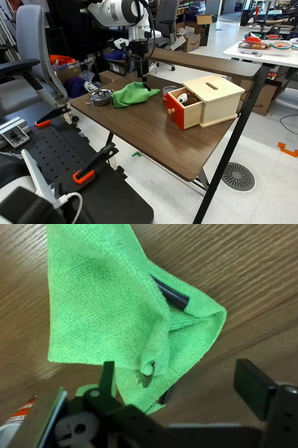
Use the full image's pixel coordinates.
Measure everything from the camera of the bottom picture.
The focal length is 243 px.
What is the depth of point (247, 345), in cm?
22.1
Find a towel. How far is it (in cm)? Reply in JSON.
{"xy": [96, 304], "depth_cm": 21.3}
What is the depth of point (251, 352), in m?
0.222
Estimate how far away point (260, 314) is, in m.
0.212
